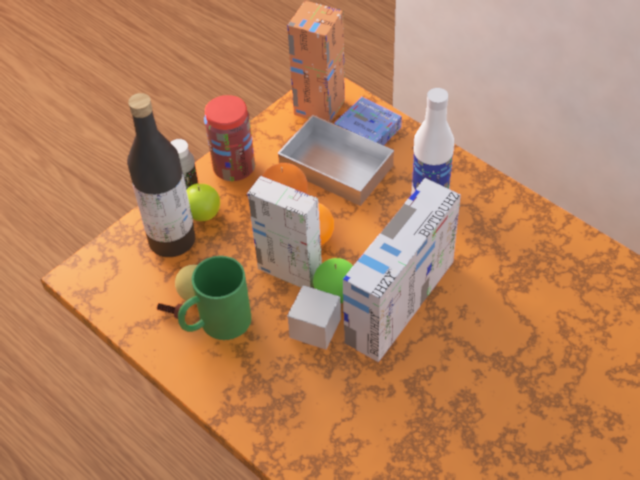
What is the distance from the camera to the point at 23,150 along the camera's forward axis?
3.065 metres

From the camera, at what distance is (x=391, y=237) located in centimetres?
141.3

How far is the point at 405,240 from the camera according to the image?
4.622ft

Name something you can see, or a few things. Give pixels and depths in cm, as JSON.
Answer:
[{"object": "block", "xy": [314, 317], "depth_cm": 145.7}, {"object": "box", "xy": [317, 61], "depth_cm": 167.1}]

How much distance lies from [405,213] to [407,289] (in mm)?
107

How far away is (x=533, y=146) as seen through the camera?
6.367ft

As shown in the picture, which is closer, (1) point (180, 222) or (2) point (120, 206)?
(1) point (180, 222)

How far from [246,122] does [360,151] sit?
219 mm

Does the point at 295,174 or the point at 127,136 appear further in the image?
the point at 127,136

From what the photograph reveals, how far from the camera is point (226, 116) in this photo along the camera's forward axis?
1.605 metres

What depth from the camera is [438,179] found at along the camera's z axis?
158.2 cm

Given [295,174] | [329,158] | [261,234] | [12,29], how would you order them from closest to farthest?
[261,234], [295,174], [329,158], [12,29]

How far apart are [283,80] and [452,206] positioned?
6.075ft

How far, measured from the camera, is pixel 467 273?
156.8cm

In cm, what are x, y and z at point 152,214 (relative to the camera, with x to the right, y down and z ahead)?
(-25.0, -3.8, 152.7)

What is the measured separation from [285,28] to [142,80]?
0.506 metres

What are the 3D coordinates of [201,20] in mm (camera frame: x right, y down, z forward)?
(-396, -733, 3415)

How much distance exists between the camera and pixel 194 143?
10.037ft
